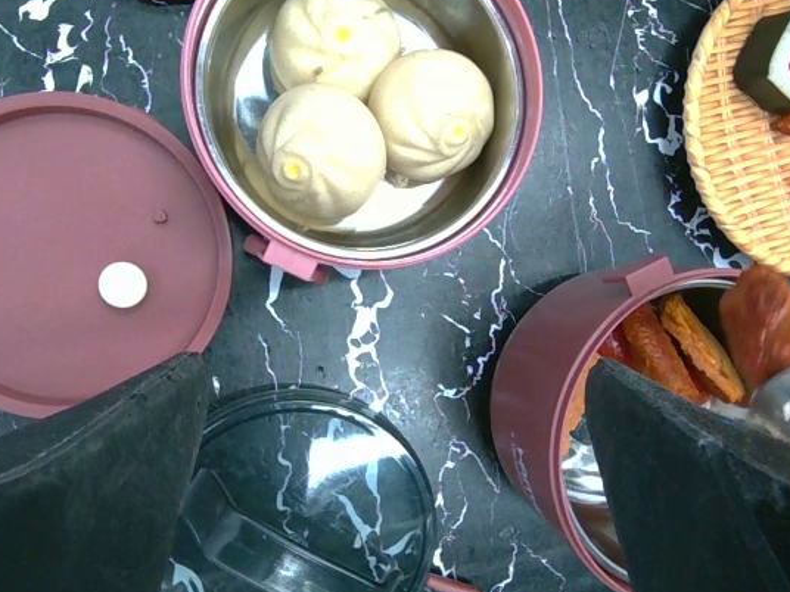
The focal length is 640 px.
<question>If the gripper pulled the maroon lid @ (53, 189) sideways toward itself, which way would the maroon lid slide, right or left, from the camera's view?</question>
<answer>right</answer>
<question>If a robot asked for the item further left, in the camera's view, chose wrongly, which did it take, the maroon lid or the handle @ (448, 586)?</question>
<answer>the handle</answer>
